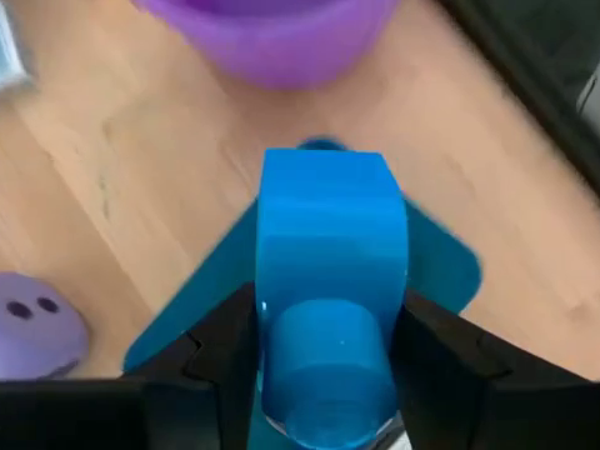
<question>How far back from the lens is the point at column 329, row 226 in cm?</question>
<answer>About 8.4 centimeters.</answer>
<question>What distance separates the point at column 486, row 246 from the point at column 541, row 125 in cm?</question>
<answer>About 9.0 centimeters.</answer>
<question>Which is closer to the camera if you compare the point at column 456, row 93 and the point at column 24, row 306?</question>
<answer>The point at column 24, row 306.</answer>
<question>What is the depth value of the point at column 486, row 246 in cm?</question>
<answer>About 28.0 centimeters.</answer>
